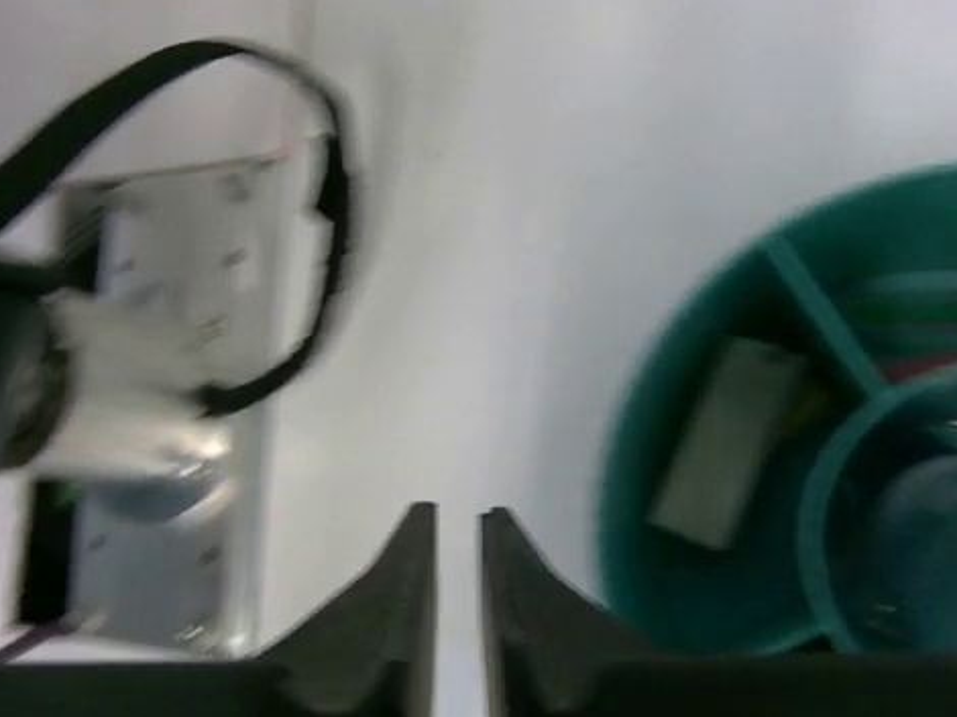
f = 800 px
* **object width the small white eraser block (centimeters):** 2
* **direct distance the small white eraser block at (x=729, y=436)–the black strap at (x=23, y=176) (centimeters):** 20
* **the small white eraser block len (centimeters):** 5
